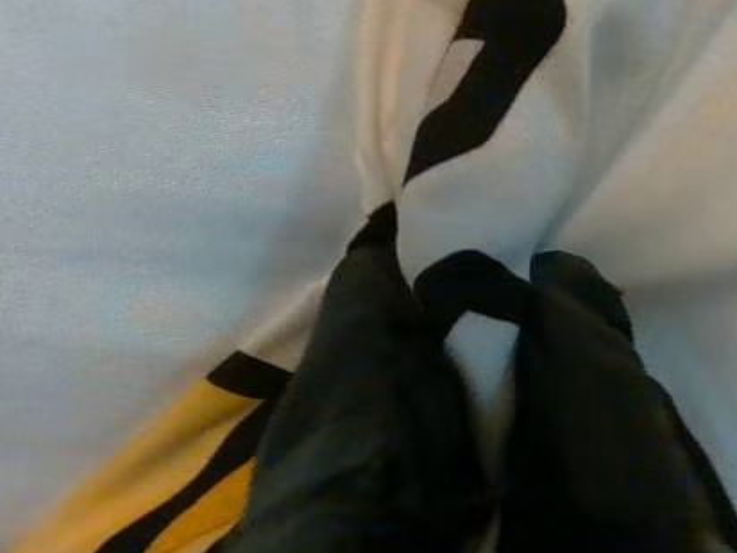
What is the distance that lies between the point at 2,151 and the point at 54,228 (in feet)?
0.040

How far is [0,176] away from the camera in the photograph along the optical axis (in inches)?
3.94

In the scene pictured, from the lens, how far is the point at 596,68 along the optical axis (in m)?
0.074

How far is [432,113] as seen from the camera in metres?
0.075

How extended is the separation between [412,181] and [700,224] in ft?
0.122

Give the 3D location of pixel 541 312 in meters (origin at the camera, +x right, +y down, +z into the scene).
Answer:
(0.016, 0.003, 0.068)

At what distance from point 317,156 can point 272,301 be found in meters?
0.023

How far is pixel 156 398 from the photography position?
11.2cm

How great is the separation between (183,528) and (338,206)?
0.164ft

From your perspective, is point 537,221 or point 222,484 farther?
point 222,484

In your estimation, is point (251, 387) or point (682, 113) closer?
point (682, 113)

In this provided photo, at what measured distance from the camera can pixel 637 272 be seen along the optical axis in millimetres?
89

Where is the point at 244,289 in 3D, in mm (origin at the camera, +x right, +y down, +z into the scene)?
(-18, 2, 104)

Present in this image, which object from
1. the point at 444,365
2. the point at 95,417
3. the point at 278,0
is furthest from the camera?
the point at 95,417

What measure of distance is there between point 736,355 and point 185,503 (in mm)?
79

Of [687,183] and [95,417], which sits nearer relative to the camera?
[687,183]

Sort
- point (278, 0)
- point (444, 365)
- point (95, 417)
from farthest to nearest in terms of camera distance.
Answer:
point (95, 417), point (278, 0), point (444, 365)

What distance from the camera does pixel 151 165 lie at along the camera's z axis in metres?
0.097

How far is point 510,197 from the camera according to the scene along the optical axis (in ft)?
0.236

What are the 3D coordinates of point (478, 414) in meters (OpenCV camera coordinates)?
(0.010, 0.013, 0.068)

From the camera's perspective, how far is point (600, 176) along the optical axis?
3.20 inches

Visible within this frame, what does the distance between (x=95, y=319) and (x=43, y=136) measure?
1.04 inches

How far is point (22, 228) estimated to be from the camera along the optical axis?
102 millimetres
